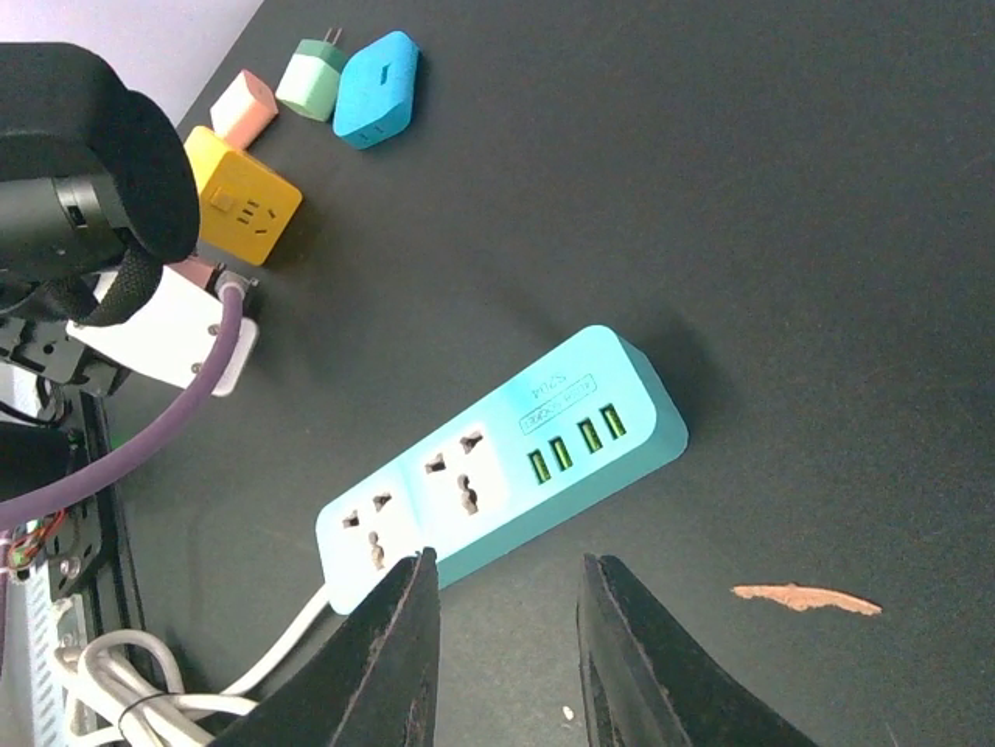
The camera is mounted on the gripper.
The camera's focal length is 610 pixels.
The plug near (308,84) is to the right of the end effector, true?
No.

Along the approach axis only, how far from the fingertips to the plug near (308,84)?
36.8 centimeters.

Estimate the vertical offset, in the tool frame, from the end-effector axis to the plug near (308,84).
Up 7.0 centimeters.

